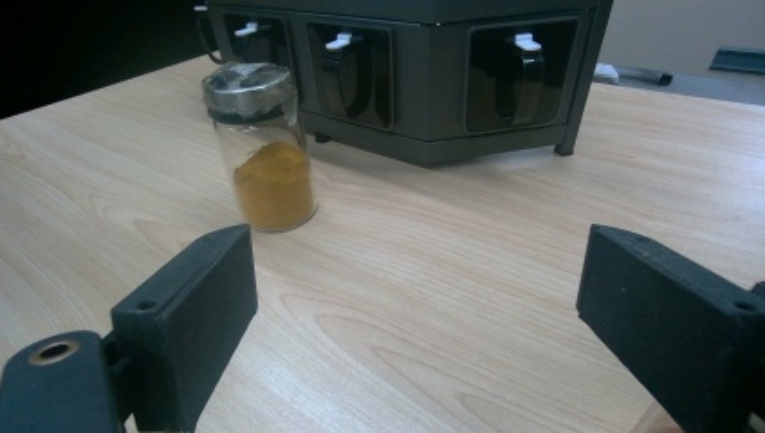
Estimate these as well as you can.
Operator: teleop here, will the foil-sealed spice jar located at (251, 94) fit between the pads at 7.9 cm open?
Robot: yes
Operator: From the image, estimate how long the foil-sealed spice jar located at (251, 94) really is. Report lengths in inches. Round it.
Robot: 5
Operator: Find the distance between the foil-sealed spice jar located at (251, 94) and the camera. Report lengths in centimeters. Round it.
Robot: 23
